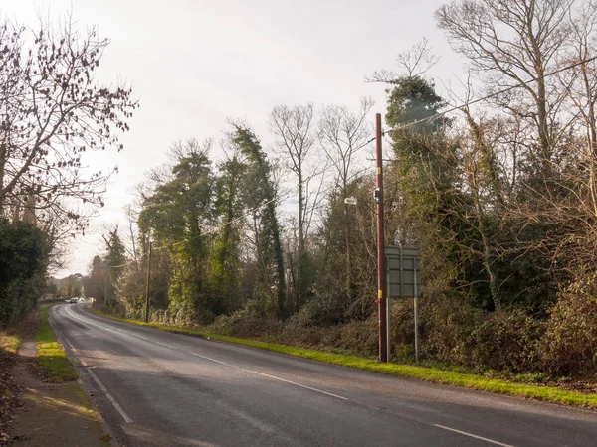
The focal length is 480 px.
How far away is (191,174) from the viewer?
44719mm

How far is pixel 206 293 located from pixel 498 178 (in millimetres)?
27922

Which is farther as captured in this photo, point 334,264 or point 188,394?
point 334,264

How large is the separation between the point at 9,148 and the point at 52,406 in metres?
5.17

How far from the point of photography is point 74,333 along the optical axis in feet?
104

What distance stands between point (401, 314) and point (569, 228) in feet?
21.7

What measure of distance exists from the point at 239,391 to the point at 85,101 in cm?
709

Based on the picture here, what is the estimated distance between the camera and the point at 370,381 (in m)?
13.0

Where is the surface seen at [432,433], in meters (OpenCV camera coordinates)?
(2.10, 3.30, 7.54)

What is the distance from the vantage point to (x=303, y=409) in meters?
9.30

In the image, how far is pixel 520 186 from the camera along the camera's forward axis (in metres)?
18.1

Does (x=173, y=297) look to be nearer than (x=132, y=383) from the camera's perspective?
No

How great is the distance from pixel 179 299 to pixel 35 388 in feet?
103

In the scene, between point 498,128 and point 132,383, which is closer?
point 132,383

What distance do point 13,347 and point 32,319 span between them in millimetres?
28416

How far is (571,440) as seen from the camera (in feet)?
23.5

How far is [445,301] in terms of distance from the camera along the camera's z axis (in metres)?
17.0

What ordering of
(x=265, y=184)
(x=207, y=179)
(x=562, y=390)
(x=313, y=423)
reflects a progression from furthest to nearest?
(x=207, y=179), (x=265, y=184), (x=562, y=390), (x=313, y=423)

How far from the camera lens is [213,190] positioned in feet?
141

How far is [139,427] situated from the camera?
8305 mm

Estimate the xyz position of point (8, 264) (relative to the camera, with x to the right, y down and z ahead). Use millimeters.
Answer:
(-11296, 1608, 18750)

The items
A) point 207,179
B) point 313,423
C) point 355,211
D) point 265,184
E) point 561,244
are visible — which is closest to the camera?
point 313,423

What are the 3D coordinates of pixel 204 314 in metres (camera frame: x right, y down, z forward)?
(-7.54, 7.30, 38.62)
